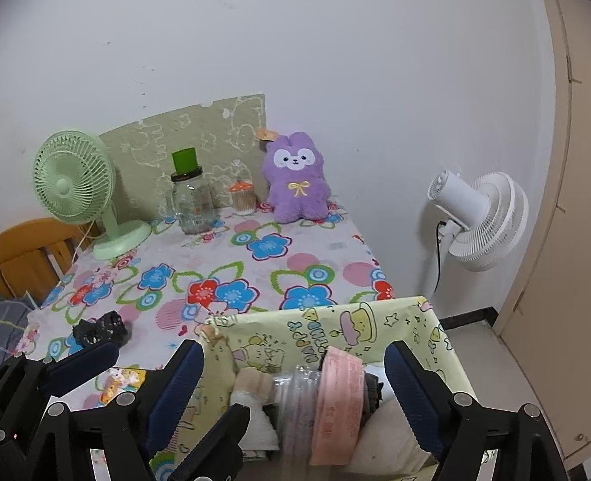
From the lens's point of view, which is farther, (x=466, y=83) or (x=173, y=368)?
(x=466, y=83)

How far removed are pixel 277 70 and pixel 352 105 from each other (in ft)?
0.666

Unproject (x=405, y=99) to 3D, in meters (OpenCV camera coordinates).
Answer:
(0.288, -0.380, 0.599)

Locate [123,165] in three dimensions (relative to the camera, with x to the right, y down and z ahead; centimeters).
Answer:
(-45.9, -21.7, 59.7)

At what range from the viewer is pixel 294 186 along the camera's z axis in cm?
55.4

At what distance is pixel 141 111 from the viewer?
21.36 inches

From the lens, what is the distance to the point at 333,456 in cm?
14.4

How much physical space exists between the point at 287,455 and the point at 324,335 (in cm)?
11.0

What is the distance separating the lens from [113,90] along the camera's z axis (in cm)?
49.3

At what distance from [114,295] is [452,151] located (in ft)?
3.012

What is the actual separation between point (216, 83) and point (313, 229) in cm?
42.2

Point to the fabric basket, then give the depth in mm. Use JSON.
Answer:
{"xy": [383, 323], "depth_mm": 216}

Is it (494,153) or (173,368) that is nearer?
(173,368)

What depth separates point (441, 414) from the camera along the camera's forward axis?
5.8cm

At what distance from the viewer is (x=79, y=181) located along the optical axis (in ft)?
1.283

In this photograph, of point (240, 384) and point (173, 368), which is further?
point (240, 384)

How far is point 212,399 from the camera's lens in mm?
167

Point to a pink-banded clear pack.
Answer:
[330,414]

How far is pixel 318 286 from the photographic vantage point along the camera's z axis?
15.18 inches
